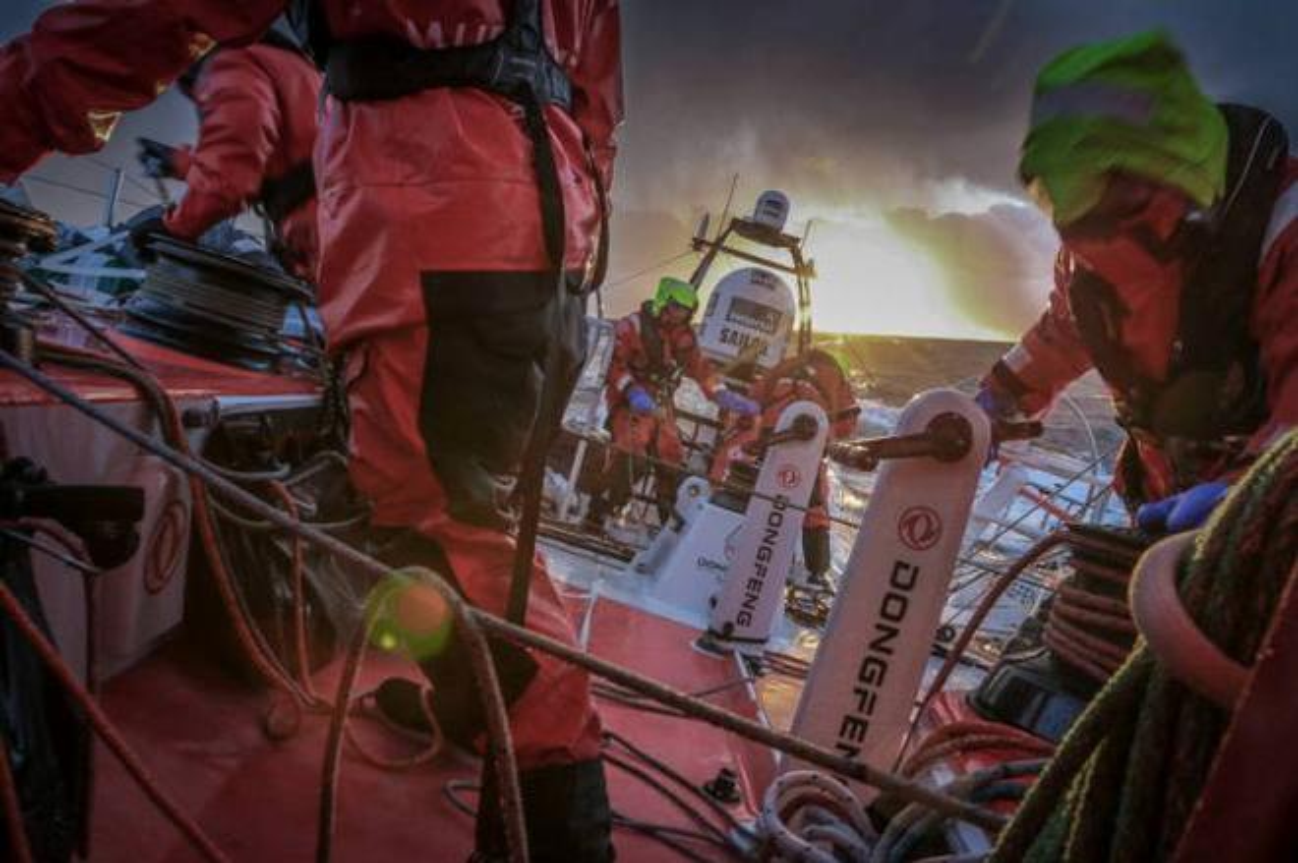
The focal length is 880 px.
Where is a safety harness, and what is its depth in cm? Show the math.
Position in the image: (1206, 317)
Endpoints: (1139, 486), (1261, 113)
Apparent span = √((1261 − 1139)² + (486 − 113)²) = 392 px
Real span ≈ 68.2 cm
Distance from the camera = focal length × real span / apparent span = 880 × 68.2 / 392 = 153.1 cm
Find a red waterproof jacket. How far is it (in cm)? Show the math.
Position in the image: (1157, 337)
Endpoints: (1019, 396), (1295, 305)
Apparent span = √((1295 − 1019)² + (396 − 305)²) = 291 px
Real span ≈ 53.7 cm
Distance from the camera = focal length × real span / apparent span = 880 × 53.7 / 291 = 162.4 cm
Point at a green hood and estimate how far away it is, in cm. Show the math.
Position in the image: (1121, 124)
Endpoints: (1029, 130), (1222, 118)
Apparent span = √((1222 − 1029)² + (130 − 118)²) = 193 px
Real span ≈ 30.2 cm
Distance from the camera = focal length × real span / apparent span = 880 × 30.2 / 193 = 137.7 cm
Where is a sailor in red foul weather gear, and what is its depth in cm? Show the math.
Position in the image: (250, 148)
Endpoints: (250, 46), (286, 268)
Apparent span = √((286 − 250)² + (268 − 46)²) = 225 px
Real span ≈ 48.7 cm
Distance from the camera = focal length × real span / apparent span = 880 × 48.7 / 225 = 190.5 cm
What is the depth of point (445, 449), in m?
1.176
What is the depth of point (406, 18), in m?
1.115
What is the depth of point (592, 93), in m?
1.399
